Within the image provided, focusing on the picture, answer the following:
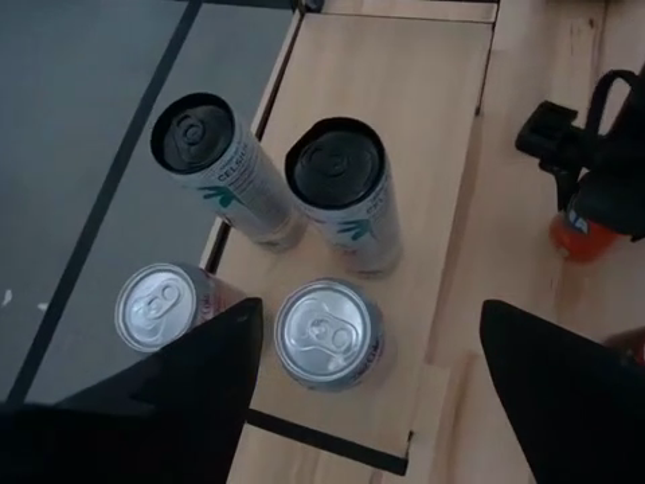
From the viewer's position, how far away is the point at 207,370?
0.072 metres

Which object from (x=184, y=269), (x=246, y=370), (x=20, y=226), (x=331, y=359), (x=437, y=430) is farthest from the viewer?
(x=20, y=226)

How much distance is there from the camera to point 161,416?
0.188ft

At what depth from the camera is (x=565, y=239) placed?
17.17 inches

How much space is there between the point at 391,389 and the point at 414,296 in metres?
0.075

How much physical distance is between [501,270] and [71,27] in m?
2.332

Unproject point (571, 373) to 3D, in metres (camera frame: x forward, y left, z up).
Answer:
(0.071, -0.042, -0.022)

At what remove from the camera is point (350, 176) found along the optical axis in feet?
0.747

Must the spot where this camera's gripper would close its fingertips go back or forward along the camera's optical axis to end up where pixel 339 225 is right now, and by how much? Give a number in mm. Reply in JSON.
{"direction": "forward", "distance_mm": 131}

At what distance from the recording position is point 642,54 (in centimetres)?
52.5

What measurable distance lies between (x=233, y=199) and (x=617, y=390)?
0.815 feet

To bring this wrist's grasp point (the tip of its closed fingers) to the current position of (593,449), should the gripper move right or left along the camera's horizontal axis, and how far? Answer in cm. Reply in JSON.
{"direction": "right", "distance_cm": 2.9}

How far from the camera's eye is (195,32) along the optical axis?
6.186ft

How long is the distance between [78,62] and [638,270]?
224.7 cm

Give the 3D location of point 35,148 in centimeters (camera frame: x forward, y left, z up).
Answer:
(186.0, 120.8, 39.4)

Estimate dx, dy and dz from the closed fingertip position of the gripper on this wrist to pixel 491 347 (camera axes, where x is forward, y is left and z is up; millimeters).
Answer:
(-9, -26, -5)

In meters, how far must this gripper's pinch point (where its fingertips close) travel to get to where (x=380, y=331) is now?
0.137

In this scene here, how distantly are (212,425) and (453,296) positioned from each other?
44.5 cm

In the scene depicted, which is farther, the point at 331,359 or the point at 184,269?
the point at 184,269

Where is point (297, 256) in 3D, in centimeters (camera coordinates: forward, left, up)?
(38.5, 2.2, -1.2)

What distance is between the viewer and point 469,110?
39.4cm

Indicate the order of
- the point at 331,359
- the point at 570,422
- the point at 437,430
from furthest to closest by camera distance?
the point at 437,430 → the point at 331,359 → the point at 570,422

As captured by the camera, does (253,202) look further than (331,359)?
Yes

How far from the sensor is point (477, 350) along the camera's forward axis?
1.518 ft

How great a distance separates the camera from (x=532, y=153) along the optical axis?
0.372m

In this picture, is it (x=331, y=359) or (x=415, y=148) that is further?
(x=415, y=148)

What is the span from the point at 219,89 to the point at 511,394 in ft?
6.021
